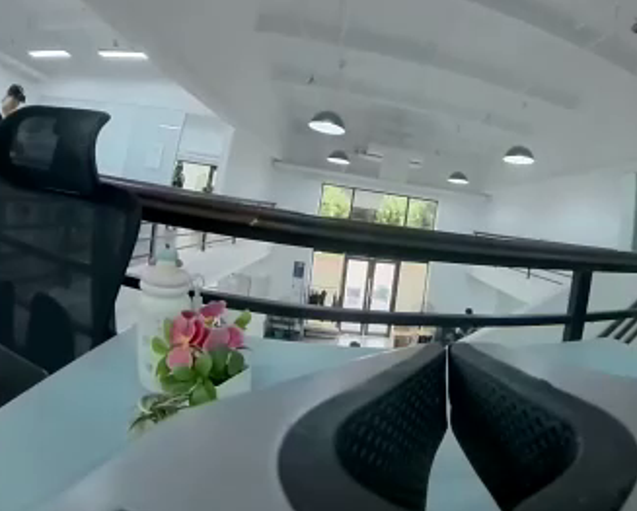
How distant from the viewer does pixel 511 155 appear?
346.5cm

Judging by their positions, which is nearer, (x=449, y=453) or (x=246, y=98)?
(x=449, y=453)

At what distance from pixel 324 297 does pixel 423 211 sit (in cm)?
329.2

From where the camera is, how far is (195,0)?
8.147ft

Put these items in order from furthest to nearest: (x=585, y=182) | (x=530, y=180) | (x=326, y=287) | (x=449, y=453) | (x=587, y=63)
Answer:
(x=326, y=287) → (x=530, y=180) → (x=585, y=182) → (x=587, y=63) → (x=449, y=453)

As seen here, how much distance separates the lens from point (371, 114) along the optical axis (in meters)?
5.413

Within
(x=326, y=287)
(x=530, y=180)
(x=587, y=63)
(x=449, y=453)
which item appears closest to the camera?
(x=449, y=453)

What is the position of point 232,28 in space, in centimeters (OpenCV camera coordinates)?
(-133.4, -278.0, 332.6)

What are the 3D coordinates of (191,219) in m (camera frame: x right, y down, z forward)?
(-0.301, -0.077, 0.731)

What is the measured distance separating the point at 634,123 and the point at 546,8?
2.330 meters

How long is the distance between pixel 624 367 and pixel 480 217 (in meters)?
6.140

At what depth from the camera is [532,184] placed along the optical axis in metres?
4.683

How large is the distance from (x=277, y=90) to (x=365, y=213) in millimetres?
2961

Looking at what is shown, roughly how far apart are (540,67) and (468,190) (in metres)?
3.213

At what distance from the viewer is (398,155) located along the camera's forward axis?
5.760 m

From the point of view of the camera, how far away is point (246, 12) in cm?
333.8

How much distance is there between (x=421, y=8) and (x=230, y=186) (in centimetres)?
389.6

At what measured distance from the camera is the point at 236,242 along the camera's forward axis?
5.746 m

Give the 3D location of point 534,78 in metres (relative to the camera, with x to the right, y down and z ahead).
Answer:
(3.046, -2.636, 3.042)

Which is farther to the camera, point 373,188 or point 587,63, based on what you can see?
point 373,188

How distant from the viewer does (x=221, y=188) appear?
480.0cm

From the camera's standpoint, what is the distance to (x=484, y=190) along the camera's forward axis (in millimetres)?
5703
